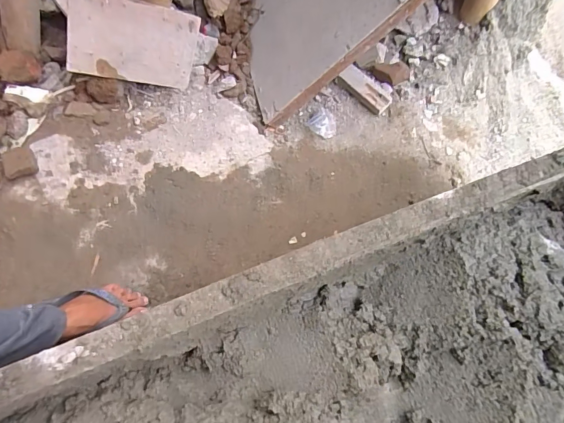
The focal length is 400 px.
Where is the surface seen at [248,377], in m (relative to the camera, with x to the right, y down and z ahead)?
(-0.061, 0.299, 0.723)

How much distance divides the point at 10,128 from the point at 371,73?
3.336ft

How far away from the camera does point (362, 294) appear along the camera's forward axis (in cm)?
82.8

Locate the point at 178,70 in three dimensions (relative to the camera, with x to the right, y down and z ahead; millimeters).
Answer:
(-287, -389, 1107)

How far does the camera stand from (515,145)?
127.4 centimetres

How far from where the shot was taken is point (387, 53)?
4.062 ft

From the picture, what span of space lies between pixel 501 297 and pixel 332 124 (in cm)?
64.1

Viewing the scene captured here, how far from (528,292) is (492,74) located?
77.6 centimetres

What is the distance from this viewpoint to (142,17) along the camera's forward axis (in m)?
1.01

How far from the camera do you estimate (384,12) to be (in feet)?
2.90

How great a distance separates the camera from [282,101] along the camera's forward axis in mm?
1067

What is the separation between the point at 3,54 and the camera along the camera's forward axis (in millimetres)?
1025

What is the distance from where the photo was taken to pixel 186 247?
95.8 cm

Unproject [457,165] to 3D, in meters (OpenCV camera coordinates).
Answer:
(0.512, -0.134, 1.169)

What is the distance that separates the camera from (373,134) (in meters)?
1.15

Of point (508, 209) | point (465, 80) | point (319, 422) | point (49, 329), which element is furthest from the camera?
point (465, 80)

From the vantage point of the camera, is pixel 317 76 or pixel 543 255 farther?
pixel 317 76

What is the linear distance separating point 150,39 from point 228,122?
0.29 m

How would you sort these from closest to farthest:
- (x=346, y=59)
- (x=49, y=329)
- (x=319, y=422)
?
(x=319, y=422) → (x=49, y=329) → (x=346, y=59)

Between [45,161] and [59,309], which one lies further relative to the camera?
[45,161]

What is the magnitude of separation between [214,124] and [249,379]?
0.67m

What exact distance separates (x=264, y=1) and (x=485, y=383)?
113.2cm
